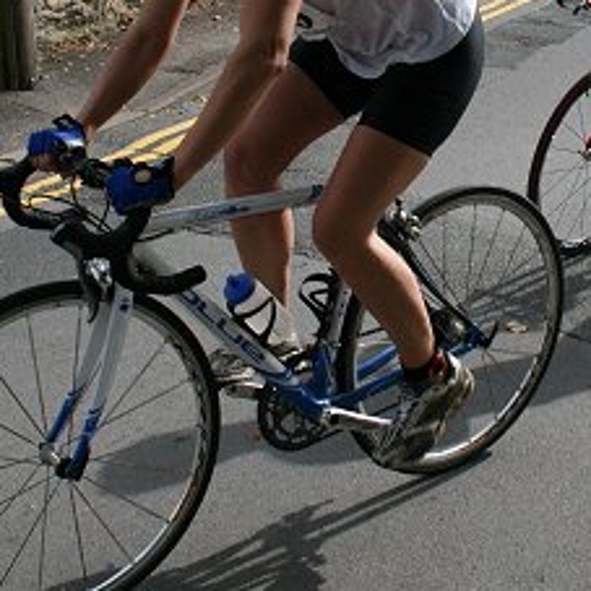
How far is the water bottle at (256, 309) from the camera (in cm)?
356.6
